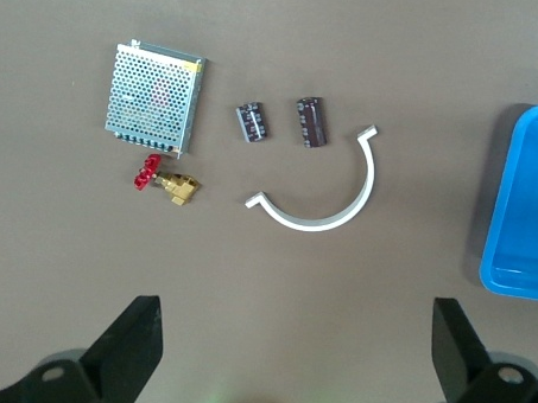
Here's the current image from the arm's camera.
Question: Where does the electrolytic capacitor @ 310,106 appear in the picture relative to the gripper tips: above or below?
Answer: above

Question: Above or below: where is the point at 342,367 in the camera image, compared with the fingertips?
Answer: below

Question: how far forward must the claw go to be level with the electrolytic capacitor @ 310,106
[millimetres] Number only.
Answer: 427

